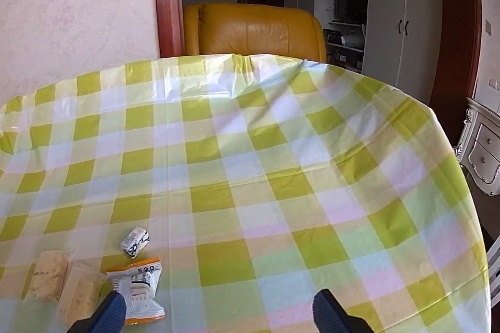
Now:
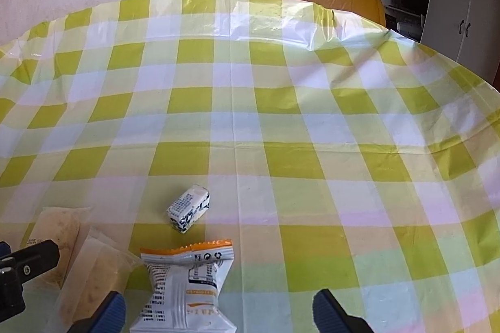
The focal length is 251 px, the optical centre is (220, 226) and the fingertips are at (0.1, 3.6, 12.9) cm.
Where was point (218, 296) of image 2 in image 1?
[154, 293]
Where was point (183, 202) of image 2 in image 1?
[130, 238]
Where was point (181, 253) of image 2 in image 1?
[129, 269]
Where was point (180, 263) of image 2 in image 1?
[129, 274]
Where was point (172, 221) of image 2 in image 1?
[125, 251]
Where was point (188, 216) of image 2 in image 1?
[134, 247]
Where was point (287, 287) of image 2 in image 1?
[200, 283]
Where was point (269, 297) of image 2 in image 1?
[188, 290]
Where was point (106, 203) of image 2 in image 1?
[83, 245]
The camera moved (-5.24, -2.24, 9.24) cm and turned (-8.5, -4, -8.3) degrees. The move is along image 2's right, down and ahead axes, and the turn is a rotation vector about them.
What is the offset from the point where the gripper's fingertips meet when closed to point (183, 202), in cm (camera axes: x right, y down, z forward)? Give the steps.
Same point in image 1: (130, 238)
Lens distortion: too large to triangulate
Estimated depth ≈ 17.7 cm
Right of the camera = (x − centre x) × depth ÷ focal length = (183 − 220) × 17.7 ÷ 251 = -2.6 cm
Down from the camera = (y − centre y) × depth ÷ focal length = (202 − 226) × 17.7 ÷ 251 = -1.7 cm
Offset = (right, down, depth) − fingertips = (-2.6, -1.7, 17.7) − (0.1, 3.6, 12.9) = (-2.7, -5.3, 4.8) cm
Would closing now pinch that exact spot? no
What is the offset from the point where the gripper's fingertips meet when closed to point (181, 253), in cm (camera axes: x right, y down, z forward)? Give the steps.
Same point in image 1: (129, 269)
Lens distortion: too large to triangulate
Estimated depth ≈ 15.1 cm
Right of the camera = (x − centre x) × depth ÷ focal length = (181 − 220) × 15.1 ÷ 251 = -2.3 cm
Down from the camera = (y − centre y) × depth ÷ focal length = (253 − 226) × 15.1 ÷ 251 = 1.6 cm
Offset = (right, down, depth) − fingertips = (-2.3, 1.6, 15.1) − (0.1, 3.6, 12.9) = (-2.4, -2.0, 2.2) cm
Would closing now pinch that exact spot? no
